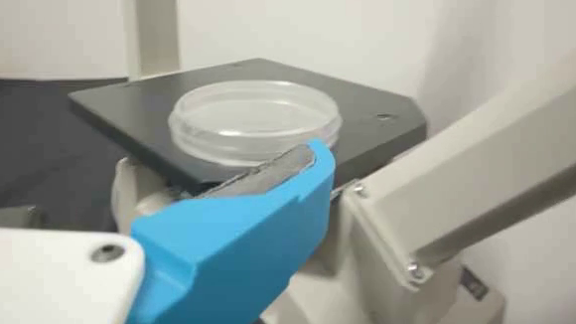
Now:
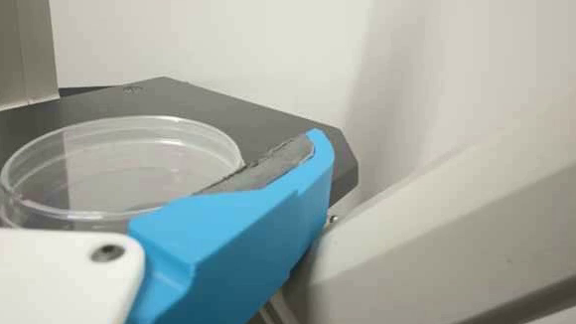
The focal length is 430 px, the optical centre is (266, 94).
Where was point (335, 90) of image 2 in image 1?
[406, 71]
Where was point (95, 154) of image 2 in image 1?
[227, 103]
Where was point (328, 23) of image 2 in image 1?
[401, 10]
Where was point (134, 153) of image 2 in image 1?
[253, 104]
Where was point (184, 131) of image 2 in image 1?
[287, 90]
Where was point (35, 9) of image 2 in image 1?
[166, 2]
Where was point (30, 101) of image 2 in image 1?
[161, 75]
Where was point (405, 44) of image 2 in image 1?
[473, 26]
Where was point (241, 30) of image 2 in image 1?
[321, 19]
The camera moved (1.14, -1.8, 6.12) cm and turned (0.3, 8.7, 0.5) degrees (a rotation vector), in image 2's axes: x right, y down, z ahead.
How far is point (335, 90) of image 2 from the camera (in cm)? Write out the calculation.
Match in image 1: (406, 71)
Lens distortion: small
Without the rotation = (406, 71) rotated by (-0.3, -8.7, -0.5) degrees = (336, 73)
Shift in y = 73 − 90 = -17 px
Pixels from centre = 73 − 94 = -21 px
Depth = (focal length × move down − pixels from centre × move ahead) ÷ shift = (430 × (-1.8) − (-21) × 6.12) ÷ (-17) = (-774 − (-128.52)) ÷ (-17) = -645.48 ÷ (-17) = 38.0 cm
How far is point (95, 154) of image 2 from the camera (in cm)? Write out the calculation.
Match in image 1: (227, 103)
Lens distortion: small
Without the rotation = (227, 103) rotated by (-0.3, -8.7, -0.5) degrees = (160, 106)
Shift in x = 160 − 95 = 65 px
Pixels from centre = 160 − 266 = -106 px
Depth = (focal length × move right − pixels from centre × move ahead) ÷ shift = (430 × 1.14 − (-106) × 6.12) ÷ 65 = (490.2 − (-648.72)) ÷ 65 = 1138.92 ÷ 65 = 17.5 cm
